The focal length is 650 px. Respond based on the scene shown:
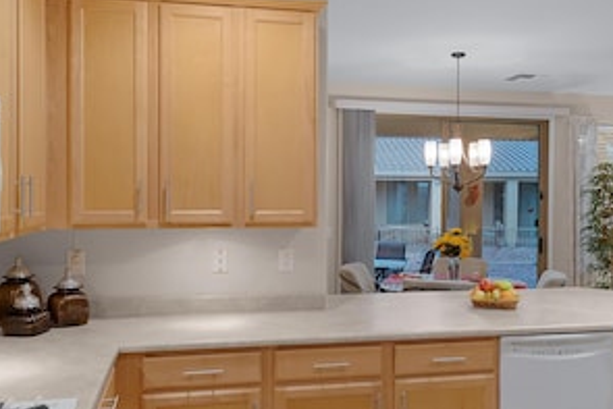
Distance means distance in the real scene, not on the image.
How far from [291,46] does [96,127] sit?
3.07ft

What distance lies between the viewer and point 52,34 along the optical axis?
279 cm

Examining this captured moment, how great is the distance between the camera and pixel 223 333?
275 centimetres

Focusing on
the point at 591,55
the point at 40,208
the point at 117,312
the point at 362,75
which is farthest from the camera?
the point at 362,75

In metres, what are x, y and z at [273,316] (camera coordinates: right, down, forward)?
(-0.16, 0.54, 3.14)

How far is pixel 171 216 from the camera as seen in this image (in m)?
2.87

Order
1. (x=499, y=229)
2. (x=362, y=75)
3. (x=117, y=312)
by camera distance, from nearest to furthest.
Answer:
(x=117, y=312), (x=362, y=75), (x=499, y=229)

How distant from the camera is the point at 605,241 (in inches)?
278

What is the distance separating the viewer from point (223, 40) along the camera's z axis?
2.91 meters

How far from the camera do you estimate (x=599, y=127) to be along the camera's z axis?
7.36 m

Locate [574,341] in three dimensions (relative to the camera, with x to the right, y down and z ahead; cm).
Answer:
(123, 63, 295)

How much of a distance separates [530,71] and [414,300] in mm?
3304

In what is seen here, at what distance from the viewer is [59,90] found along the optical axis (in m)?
2.80

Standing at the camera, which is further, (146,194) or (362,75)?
(362,75)

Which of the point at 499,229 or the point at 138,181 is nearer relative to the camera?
the point at 138,181

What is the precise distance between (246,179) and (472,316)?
127cm

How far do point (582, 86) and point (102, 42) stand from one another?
5442 millimetres

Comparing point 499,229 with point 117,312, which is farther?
point 499,229

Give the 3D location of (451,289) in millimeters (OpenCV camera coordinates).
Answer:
(1273, 745, 5654)

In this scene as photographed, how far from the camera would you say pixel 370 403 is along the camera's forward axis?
2.77 metres

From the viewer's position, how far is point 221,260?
10.6 ft

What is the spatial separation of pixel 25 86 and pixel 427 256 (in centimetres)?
533

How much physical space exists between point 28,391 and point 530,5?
11.4 ft
